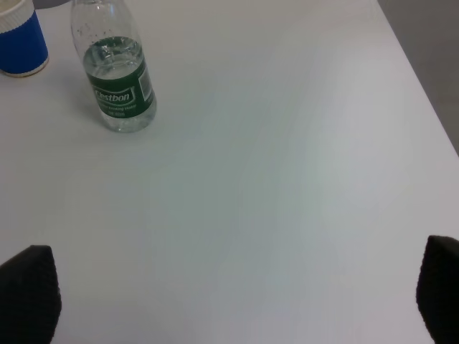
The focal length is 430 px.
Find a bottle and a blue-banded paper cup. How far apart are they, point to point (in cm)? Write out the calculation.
Bottle: pixel (107, 42), depth ≈ 38.2 cm
Blue-banded paper cup: pixel (24, 57), depth ≈ 50.9 cm
Offset in the image plane ≈ 13.3 cm
Depth offset = 50.9 − 38.2 = 12.7 cm
Total distance = √(offset in the image plane² + depth offset²) = √(13.3² + 12.7²) = 18.4 cm
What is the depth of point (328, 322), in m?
0.342
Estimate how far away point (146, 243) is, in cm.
38.9
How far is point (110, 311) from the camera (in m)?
0.354
